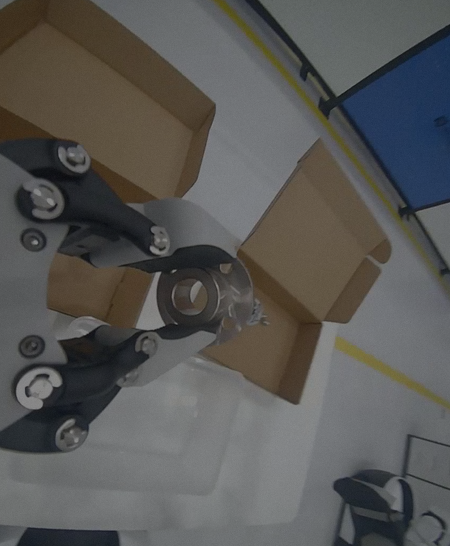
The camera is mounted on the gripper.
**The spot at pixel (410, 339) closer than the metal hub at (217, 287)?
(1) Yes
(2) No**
(2) No

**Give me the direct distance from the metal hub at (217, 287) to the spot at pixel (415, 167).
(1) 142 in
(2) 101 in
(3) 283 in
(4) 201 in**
(2) 101 in

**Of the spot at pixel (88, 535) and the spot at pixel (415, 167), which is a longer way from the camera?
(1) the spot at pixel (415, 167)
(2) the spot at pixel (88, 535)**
(1) the spot at pixel (415, 167)

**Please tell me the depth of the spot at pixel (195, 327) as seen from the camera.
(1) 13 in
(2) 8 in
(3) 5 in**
(3) 5 in

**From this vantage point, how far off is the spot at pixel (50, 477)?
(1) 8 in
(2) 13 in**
(2) 13 in

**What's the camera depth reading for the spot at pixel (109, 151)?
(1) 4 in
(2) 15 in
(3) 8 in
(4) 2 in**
(2) 15 in

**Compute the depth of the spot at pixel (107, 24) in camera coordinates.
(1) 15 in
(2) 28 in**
(1) 15 in

